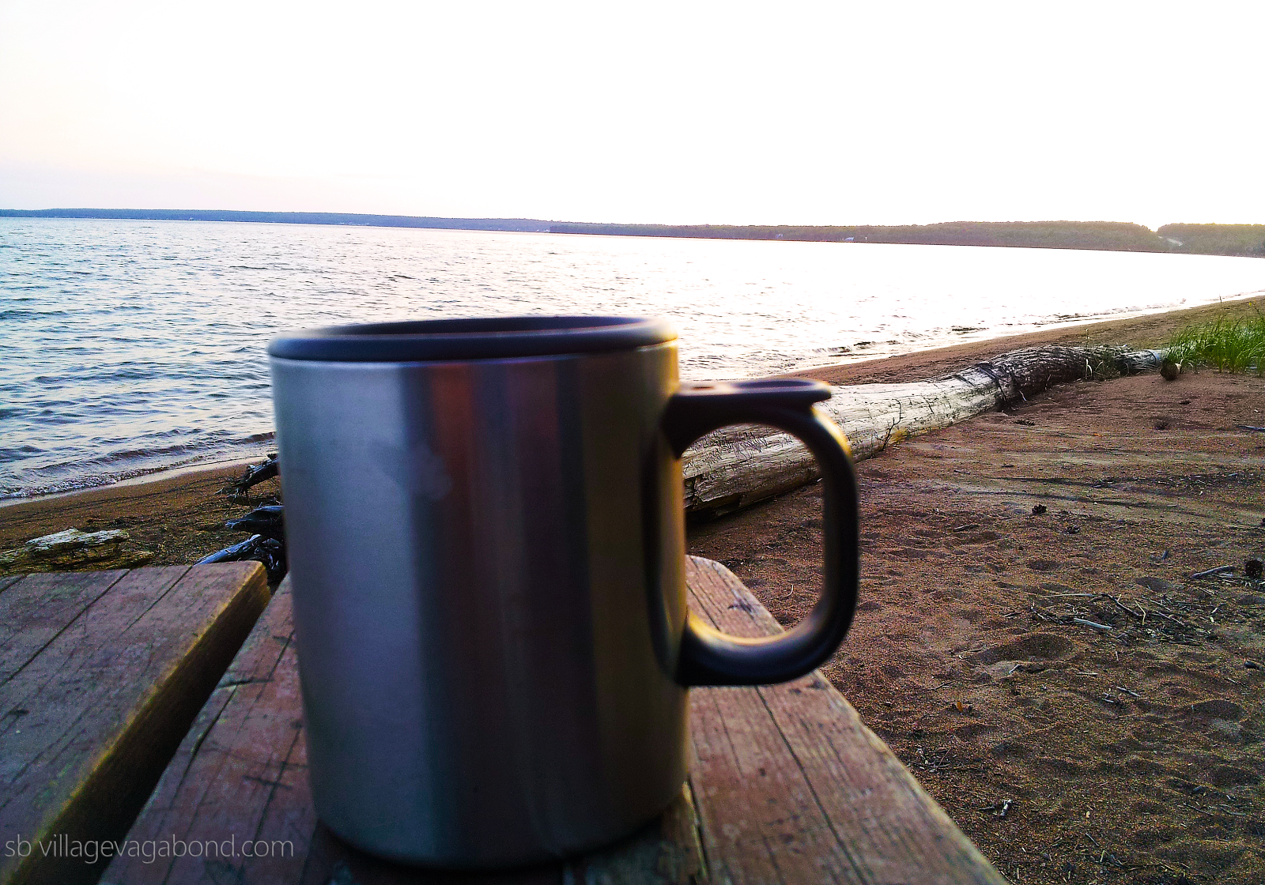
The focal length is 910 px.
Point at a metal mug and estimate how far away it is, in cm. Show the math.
Position in the image: (516, 574)
Endpoints: (466, 863), (562, 321)
Apparent span = sqrt((562 - 466)^2 + (863 - 321)^2) = 550 px
Real span ≈ 11.4 cm
Depth = focal length * real span / apparent span = 910 * 11.4 / 550 = 18.9 cm
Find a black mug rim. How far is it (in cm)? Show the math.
Position in the image: (470, 339)
Endpoints: (269, 347), (674, 332)
Apparent span = sqrt((674 - 269)^2 + (347 - 332)^2) = 405 px
Real span ≈ 8.2 cm
Depth = focal length * real span / apparent span = 910 * 8.2 / 405 = 18.4 cm
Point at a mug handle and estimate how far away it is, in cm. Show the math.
Position in the image: (838, 530)
Endpoints: (772, 381), (779, 682)
Apparent span = sqrt((779 - 772)^2 + (682 - 381)^2) = 301 px
Real span ≈ 6.8 cm
Depth = focal length * real span / apparent span = 910 * 6.8 / 301 = 20.6 cm
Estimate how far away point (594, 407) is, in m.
0.184
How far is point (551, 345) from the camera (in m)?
0.179
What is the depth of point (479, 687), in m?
0.183
